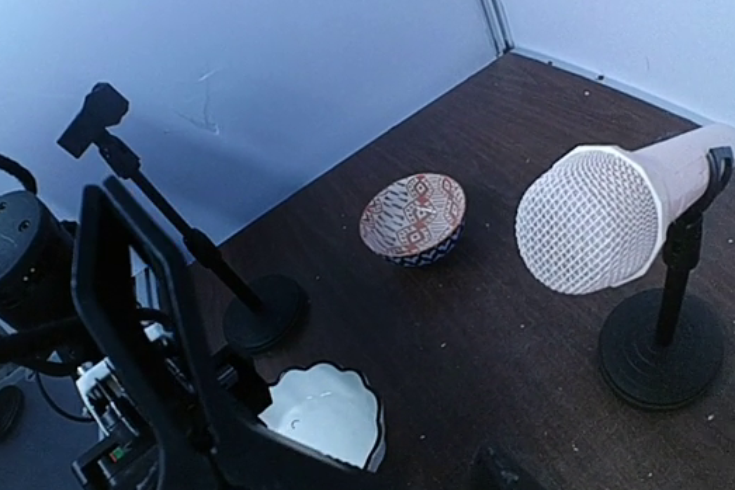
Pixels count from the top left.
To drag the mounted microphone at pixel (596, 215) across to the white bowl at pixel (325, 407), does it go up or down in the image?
down
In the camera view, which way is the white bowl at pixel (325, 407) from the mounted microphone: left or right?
left
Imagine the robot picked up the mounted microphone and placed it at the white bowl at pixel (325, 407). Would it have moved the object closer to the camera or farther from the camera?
farther
